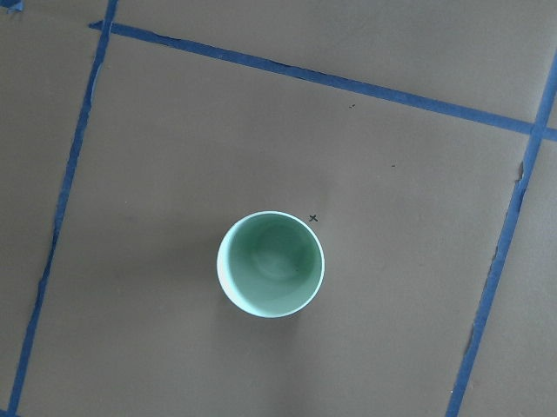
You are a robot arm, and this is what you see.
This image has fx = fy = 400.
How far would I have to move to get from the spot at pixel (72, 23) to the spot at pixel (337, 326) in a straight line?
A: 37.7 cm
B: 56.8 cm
A

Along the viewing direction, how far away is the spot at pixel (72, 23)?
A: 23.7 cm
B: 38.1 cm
B

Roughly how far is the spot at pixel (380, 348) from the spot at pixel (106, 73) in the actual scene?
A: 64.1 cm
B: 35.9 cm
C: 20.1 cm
B

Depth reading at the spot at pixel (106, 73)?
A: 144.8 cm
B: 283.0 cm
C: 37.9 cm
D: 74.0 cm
C

